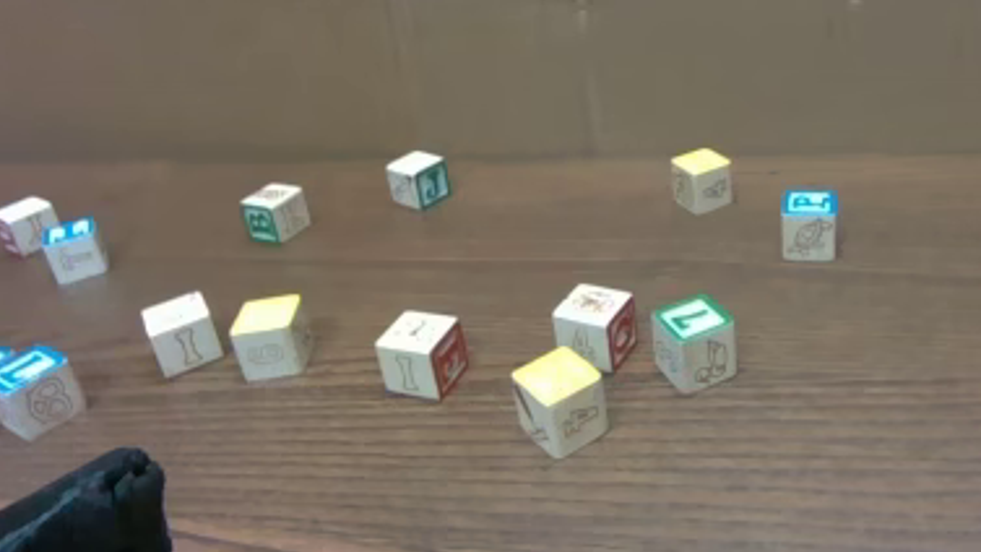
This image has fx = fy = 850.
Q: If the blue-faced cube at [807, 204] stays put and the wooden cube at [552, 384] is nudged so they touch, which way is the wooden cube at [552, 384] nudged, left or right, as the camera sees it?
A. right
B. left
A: A
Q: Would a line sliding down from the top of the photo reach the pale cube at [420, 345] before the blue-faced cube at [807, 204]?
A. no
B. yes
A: A
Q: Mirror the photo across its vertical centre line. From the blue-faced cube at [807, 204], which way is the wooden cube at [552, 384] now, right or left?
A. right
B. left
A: A
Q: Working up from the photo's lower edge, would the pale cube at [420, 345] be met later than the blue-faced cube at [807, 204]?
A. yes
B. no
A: B
